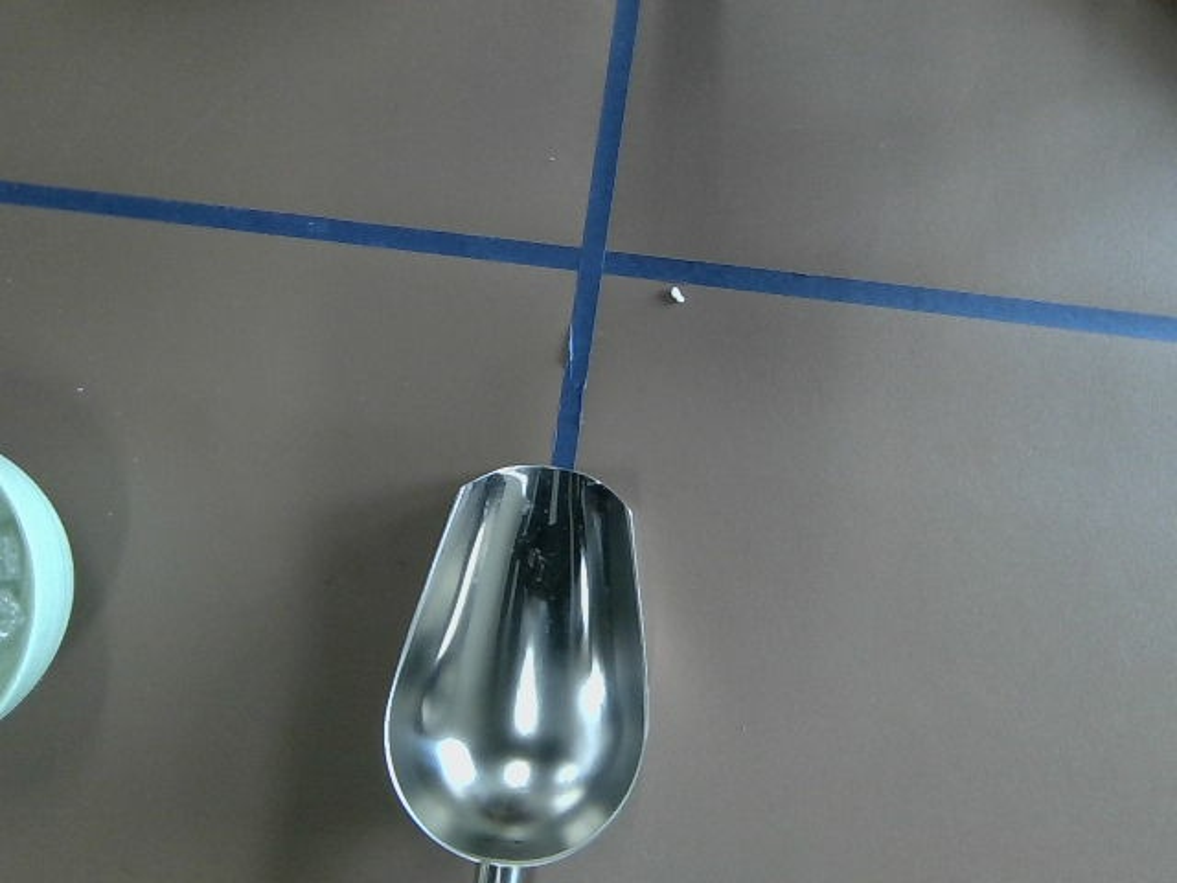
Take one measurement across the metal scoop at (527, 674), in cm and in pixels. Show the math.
Actual span ≈ 9.6 cm
Edge pixels: (396, 674), (644, 674)
Apparent span = 644 - 396 = 248 px
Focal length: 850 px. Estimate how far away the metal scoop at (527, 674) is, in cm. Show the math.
Depth = focal length × actual span / apparent span = 850 × 9.6 / 248 = 32.9 cm
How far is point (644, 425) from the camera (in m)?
0.36
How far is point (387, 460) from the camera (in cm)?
36.5
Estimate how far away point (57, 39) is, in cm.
38.1
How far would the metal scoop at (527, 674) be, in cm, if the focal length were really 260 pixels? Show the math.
Depth = focal length × actual span / apparent span = 260 × 9.6 / 248 = 10.1 cm
